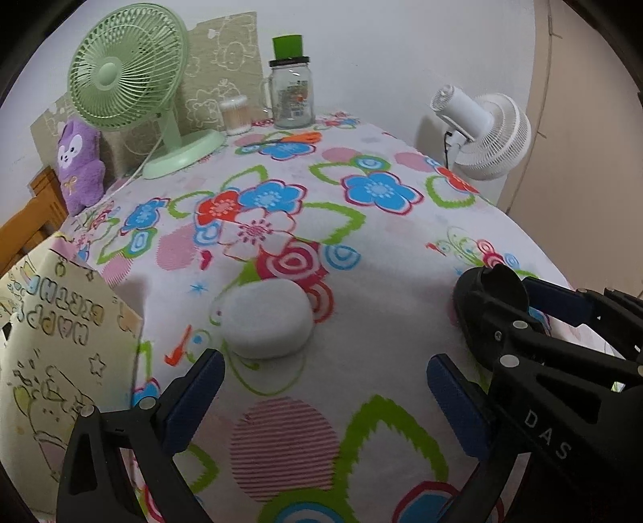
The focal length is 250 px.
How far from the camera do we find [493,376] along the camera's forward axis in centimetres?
6.1

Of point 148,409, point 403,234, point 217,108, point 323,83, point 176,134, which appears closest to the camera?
point 148,409

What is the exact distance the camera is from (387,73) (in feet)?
1.49

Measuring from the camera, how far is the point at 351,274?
16.8cm

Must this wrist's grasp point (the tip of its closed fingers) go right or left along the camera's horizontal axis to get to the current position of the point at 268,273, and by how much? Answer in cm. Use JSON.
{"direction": "left", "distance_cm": 3.9}

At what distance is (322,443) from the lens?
0.10 metres

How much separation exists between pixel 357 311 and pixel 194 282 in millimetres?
124

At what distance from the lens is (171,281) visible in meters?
0.17

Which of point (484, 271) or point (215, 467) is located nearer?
point (215, 467)

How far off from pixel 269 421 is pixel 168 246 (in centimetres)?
18.4

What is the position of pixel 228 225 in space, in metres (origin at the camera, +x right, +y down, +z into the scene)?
(-0.087, -0.050, 0.209)

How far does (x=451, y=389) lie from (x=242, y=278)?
0.483 feet

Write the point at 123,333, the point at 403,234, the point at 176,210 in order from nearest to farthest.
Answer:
the point at 123,333 < the point at 403,234 < the point at 176,210

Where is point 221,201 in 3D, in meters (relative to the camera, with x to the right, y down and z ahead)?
(-0.111, -0.086, 0.241)

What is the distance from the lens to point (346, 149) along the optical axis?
1.002ft

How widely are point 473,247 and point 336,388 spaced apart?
0.16m

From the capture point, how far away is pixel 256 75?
0.38 m

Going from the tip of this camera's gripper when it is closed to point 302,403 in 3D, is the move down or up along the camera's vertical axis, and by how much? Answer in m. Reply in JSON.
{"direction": "down", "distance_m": 0.029}

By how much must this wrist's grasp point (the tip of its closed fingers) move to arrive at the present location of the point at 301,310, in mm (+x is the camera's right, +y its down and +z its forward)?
(-12, -19, 0)

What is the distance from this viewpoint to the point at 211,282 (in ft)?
0.56

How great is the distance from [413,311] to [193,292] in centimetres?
15.5

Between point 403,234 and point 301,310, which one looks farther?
point 403,234

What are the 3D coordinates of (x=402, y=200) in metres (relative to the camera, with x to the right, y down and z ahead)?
(0.076, -0.078, 0.223)

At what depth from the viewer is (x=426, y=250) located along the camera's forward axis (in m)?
0.18

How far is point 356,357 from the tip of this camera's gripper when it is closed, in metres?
0.02

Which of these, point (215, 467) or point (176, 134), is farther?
point (176, 134)

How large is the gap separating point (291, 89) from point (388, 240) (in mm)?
345
